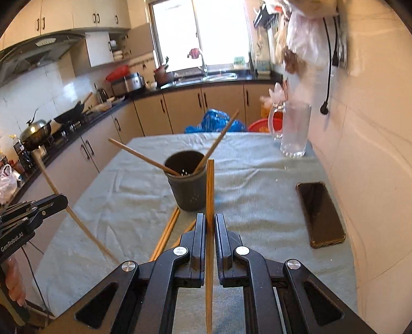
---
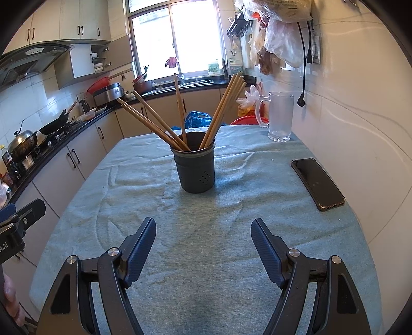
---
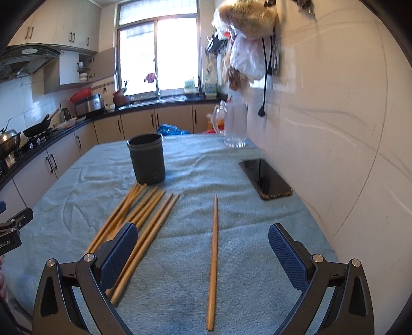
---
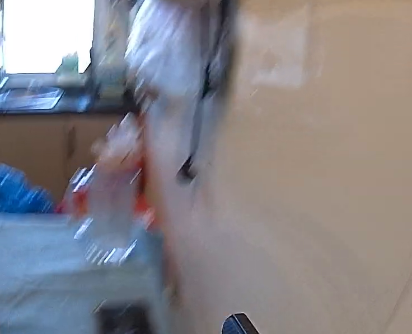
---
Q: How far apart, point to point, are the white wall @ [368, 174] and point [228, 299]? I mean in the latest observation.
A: 378 millimetres
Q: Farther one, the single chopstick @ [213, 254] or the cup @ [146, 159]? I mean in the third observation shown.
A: the cup
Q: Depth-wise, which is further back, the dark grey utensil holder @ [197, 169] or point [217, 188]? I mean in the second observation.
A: point [217, 188]
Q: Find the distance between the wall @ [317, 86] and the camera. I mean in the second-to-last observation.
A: 305 millimetres
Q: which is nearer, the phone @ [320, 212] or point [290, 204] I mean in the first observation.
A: the phone @ [320, 212]
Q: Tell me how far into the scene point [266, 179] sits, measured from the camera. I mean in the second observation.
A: 328 millimetres
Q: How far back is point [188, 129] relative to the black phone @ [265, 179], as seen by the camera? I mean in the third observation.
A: 1164 millimetres
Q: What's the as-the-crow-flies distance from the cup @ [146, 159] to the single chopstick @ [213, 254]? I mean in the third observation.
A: 228 millimetres
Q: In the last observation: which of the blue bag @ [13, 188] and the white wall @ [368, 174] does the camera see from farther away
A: the blue bag
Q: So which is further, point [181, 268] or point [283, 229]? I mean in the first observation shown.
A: point [283, 229]
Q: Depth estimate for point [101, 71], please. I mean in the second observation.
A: 1376 millimetres
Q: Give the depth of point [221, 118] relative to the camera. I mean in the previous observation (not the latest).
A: 549 millimetres
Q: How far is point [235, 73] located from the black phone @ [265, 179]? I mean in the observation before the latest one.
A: 892 millimetres
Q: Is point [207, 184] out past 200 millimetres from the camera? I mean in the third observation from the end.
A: yes
